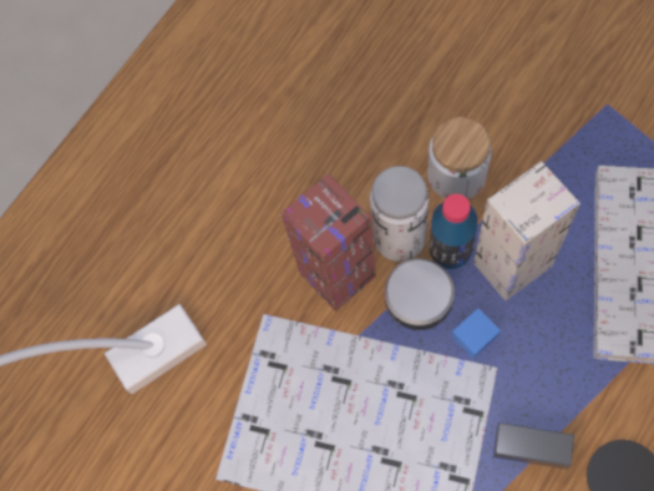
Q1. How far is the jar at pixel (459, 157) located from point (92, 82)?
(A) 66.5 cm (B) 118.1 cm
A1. B

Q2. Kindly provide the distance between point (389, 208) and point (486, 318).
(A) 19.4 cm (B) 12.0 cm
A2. A

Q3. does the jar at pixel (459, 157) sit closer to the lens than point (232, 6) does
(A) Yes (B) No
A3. A

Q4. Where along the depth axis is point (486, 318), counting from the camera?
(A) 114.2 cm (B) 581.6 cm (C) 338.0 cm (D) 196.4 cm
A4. A

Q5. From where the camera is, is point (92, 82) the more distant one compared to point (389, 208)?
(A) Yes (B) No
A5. A

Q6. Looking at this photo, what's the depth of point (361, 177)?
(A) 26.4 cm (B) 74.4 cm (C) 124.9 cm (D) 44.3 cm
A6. C

